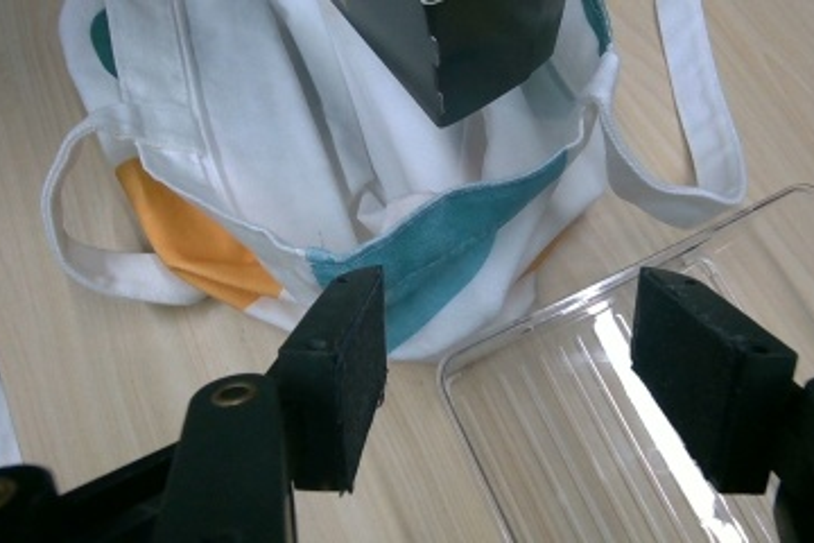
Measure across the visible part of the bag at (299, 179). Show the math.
Actual size ≈ 29.3 cm
Edges: (46, 179), (745, 179)
Size in pixels = 745 - 46 = 699 px
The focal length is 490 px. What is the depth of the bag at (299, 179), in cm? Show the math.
Distance from the camera = focal length × actual size / size in pixels = 490 × 29.3 / 699 = 20.5 cm
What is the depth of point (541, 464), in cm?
21.6
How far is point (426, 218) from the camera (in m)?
0.151
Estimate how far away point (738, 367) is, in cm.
7.0
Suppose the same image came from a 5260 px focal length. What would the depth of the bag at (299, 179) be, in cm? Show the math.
Distance from the camera = focal length × actual size / size in pixels = 5260 × 29.3 / 699 = 220.5 cm
